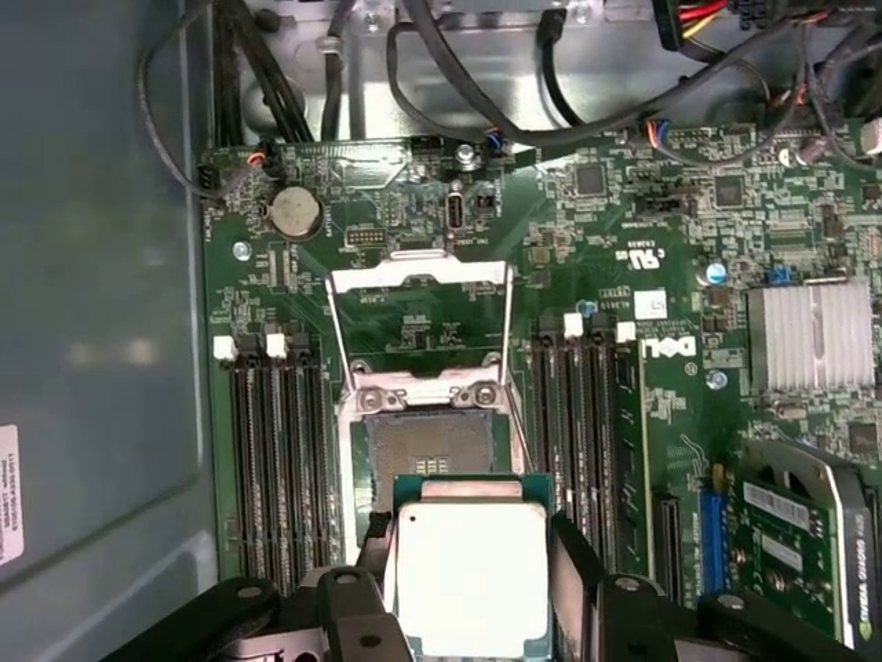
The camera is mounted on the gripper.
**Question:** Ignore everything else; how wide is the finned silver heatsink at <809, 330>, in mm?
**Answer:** 46 mm

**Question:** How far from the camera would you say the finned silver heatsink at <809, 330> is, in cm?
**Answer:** 21.7 cm

